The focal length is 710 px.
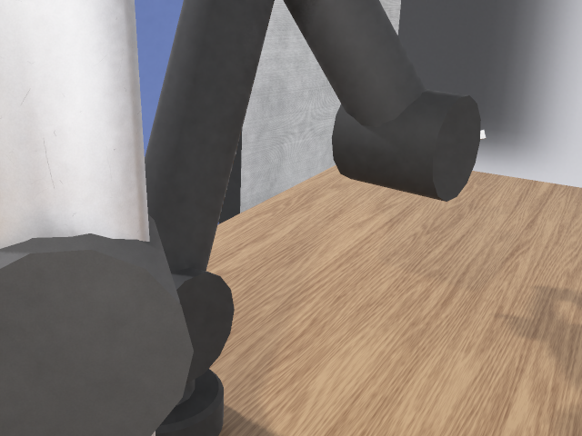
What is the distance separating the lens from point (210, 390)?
1.831 ft

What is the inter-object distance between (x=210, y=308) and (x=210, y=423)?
0.298 feet

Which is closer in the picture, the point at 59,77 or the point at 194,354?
the point at 59,77

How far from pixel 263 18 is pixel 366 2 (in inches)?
3.06

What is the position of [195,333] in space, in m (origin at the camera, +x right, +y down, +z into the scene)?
(-0.069, 0.083, 0.512)

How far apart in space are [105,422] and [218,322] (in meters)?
0.227

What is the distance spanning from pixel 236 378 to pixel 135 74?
393 millimetres

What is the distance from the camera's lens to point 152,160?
0.509 metres

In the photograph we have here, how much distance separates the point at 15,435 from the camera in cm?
29.6

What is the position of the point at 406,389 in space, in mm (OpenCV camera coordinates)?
(103, 153, 637)

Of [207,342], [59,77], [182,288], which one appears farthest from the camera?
[207,342]

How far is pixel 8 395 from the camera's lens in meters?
0.289

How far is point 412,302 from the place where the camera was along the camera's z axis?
0.810 metres

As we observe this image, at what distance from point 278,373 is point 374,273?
270 mm

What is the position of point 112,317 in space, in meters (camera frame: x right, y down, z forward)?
(-0.073, 0.041, 0.291)

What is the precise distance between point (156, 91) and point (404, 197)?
94.6cm

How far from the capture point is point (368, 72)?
532 millimetres

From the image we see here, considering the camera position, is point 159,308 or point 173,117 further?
point 173,117

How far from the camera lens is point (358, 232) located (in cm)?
103.0

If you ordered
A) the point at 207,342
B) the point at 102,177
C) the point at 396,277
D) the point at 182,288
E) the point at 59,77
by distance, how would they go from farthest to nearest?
1. the point at 396,277
2. the point at 207,342
3. the point at 182,288
4. the point at 102,177
5. the point at 59,77

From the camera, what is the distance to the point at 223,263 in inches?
35.17

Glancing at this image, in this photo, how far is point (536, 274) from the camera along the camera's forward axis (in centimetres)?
90.7

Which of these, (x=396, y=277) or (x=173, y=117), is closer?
(x=173, y=117)
